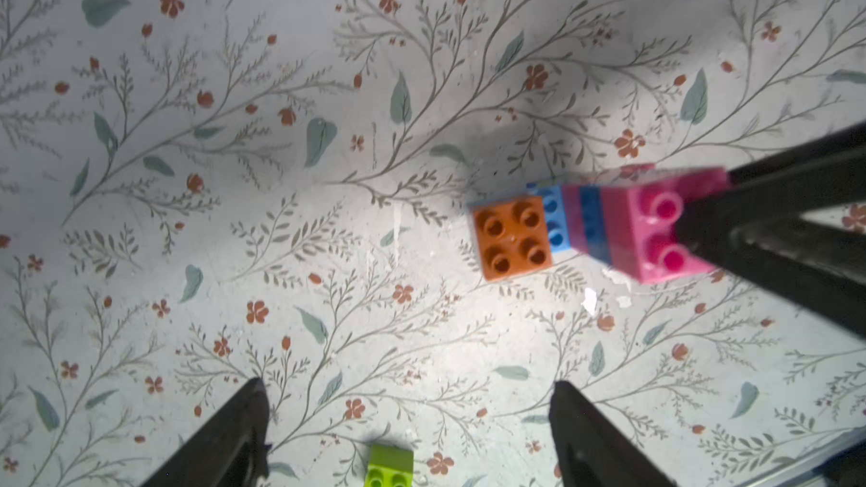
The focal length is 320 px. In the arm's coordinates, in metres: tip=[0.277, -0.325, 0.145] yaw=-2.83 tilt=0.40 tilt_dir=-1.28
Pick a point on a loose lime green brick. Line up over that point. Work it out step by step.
Loose lime green brick: at (390, 472)
Where the gripper would land: (417, 278)
Gap right in the image ≈ -0.019 m
Gap up in the image ≈ -0.120 m
Image right, in the arm's axes = (cos(yaw), sin(yaw)) = (cos(-2.83), sin(-2.83)) = (-0.952, -0.307)
Image up, in the arm's axes = (-sin(yaw), cos(yaw)) = (0.307, -0.952)
Move = gap right · image right + gap up · image up = -0.019 · (-0.952, -0.307) + (-0.120) · (0.307, -0.952) = (-0.019, 0.120) m
Target = tip + move = (0.277, -0.325) + (-0.019, 0.120) = (0.258, -0.205) m
Distance to move = √((-0.019)² + 0.120²) = 0.121 m
Lined up before moving (within 0.02 m)? 0.121 ≥ 0.02, so no
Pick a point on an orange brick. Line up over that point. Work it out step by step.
Orange brick: at (511, 238)
Where the gripper would land: (417, 278)
Gap right in the image ≈ 0.041 m
Gap up in the image ≈ 0.037 m
Image right, in the arm's axes = (cos(yaw), sin(yaw)) = (cos(-2.83), sin(-2.83)) = (-0.952, -0.307)
Image up, in the arm's axes = (-sin(yaw), cos(yaw)) = (0.307, -0.952)
Move = gap right · image right + gap up · image up = 0.041 · (-0.952, -0.307) + 0.037 · (0.307, -0.952) = (-0.028, -0.048) m
Target = tip + move = (0.277, -0.325) + (-0.028, -0.048) = (0.249, -0.373) m
Distance to move = √((-0.028)² + (-0.048)²) = 0.056 m
Lined up before moving (within 0.02 m)? 0.056 ≥ 0.02, so no
